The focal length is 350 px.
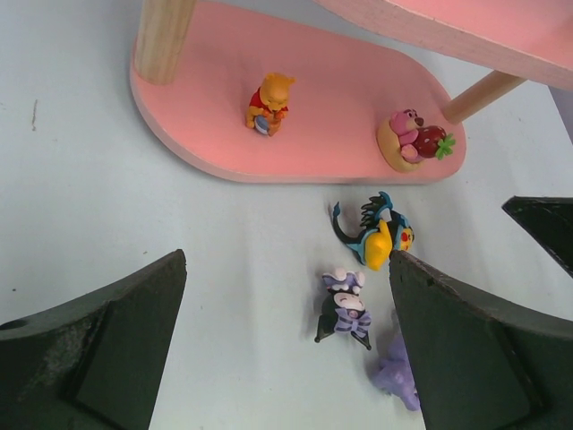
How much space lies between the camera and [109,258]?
0.768 ft

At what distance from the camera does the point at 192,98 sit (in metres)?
0.27

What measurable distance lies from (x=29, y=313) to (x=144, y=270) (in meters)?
0.14

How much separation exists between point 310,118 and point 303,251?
123 millimetres

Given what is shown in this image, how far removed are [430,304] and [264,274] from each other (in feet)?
0.62

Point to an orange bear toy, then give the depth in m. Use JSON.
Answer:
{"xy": [269, 103], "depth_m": 0.266}

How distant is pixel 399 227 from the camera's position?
0.32 meters

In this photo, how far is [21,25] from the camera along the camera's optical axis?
25.7 centimetres

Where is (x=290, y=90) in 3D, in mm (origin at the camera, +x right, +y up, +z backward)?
(1, 118, -325)

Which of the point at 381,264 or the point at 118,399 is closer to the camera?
the point at 118,399

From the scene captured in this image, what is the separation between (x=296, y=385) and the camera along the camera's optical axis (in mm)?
266

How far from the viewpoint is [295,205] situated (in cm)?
32.1

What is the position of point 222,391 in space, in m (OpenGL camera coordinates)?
(-0.046, -0.120, -0.240)

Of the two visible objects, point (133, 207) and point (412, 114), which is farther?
point (412, 114)

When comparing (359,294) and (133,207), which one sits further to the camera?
(359,294)

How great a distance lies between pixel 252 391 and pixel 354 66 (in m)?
0.34

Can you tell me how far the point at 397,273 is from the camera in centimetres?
13.7

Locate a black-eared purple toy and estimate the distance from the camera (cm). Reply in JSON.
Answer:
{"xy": [345, 309], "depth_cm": 27.3}

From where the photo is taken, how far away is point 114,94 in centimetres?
27.3
